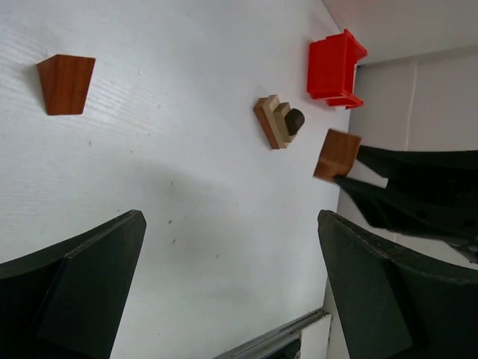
In the camera's image, would moving the tan stepped block near (272,123) straight to the left head it toward the reddish-brown trapezoid block near (66,84)?
(1) no (2) yes
Answer: (2)
Would choosing the tan stepped block near (272,123) be an error if the request was for whichever of the tan stepped block near (272,123) and the reddish-brown trapezoid block near (66,84) is further left in the image?
(1) no (2) yes
Answer: (2)
Considering only the tan stepped block near (272,123) and the reddish-brown trapezoid block near (66,84), is the reddish-brown trapezoid block near (66,84) in the foreground or the background?
(1) the foreground (2) the background
Answer: (1)
